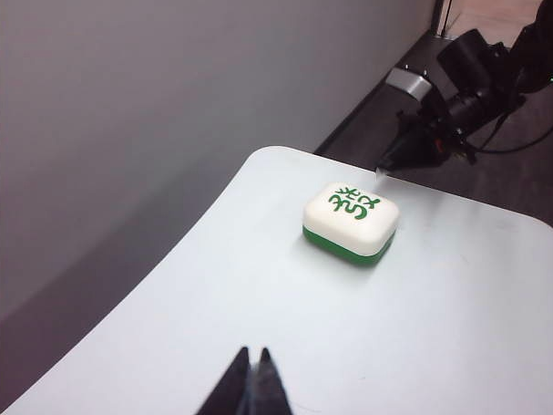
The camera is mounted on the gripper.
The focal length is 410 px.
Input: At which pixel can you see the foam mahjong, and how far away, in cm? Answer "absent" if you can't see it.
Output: [351, 222], 47.1 cm
